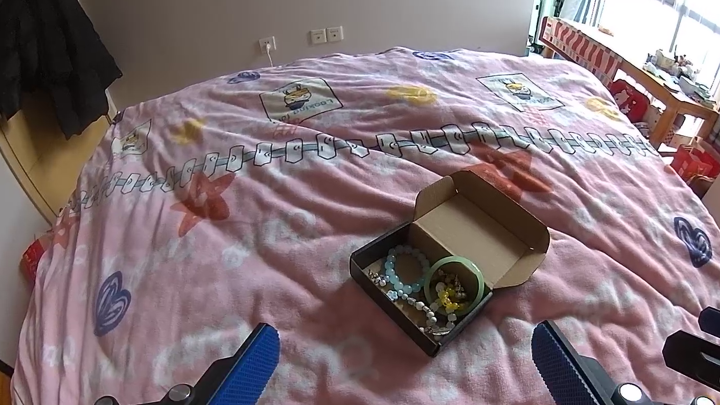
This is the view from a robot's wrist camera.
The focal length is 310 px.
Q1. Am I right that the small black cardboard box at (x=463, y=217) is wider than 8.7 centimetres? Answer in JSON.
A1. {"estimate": true}

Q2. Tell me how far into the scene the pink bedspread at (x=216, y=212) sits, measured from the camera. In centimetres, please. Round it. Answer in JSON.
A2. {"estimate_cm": 46}

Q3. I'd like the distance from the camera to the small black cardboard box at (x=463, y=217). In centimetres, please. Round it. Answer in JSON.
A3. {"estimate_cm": 44}

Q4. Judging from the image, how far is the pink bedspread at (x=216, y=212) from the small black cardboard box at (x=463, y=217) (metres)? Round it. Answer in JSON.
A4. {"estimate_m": 0.40}

